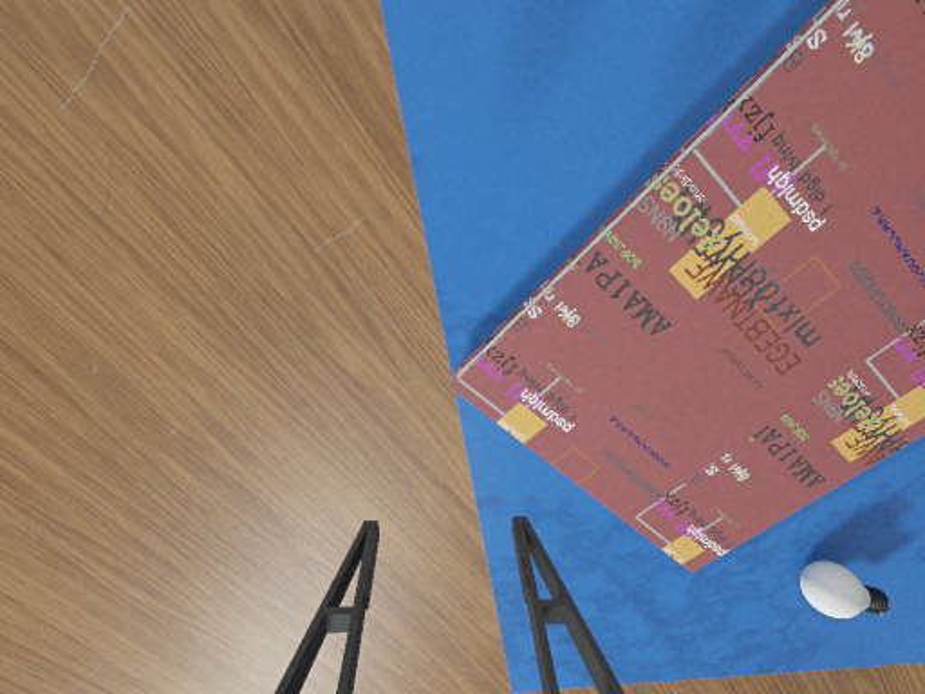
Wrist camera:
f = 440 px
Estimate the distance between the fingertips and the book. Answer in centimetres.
12.2 cm
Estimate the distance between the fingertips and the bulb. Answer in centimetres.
19.8 cm
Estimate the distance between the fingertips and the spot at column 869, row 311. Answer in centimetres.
16.0 cm
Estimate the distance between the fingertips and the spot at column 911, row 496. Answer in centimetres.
22.0 cm
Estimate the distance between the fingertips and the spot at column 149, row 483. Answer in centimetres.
15.7 cm
